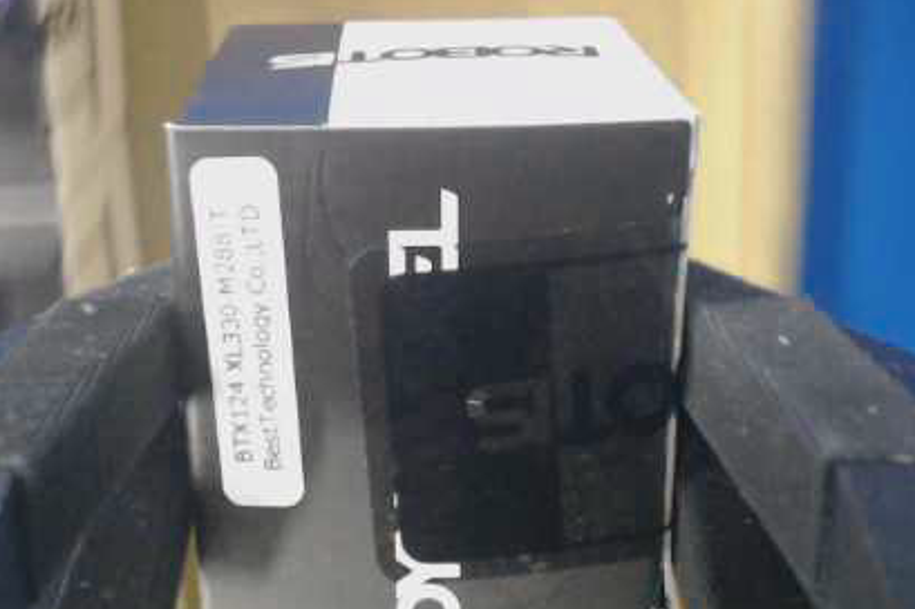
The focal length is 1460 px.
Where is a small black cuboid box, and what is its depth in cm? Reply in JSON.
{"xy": [432, 216], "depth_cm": 12.6}
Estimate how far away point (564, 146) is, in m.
0.123
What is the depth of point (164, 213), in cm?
29.8
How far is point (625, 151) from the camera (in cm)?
12.3
